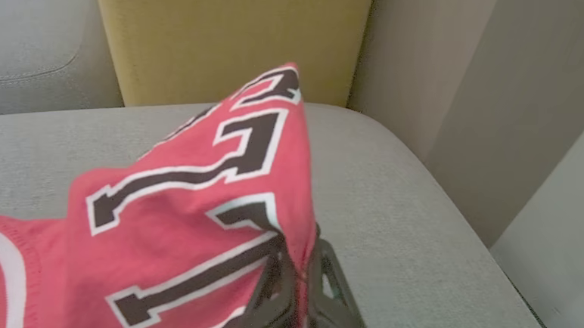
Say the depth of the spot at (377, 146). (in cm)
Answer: 38.7 centimeters.
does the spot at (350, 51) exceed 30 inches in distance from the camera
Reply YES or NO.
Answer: NO.
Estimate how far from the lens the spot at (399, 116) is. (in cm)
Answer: 46.8 centimeters.
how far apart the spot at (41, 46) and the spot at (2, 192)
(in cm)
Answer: 32.4 centimeters.
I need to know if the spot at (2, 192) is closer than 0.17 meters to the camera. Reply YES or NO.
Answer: NO.
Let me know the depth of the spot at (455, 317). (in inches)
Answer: 8.9 inches.
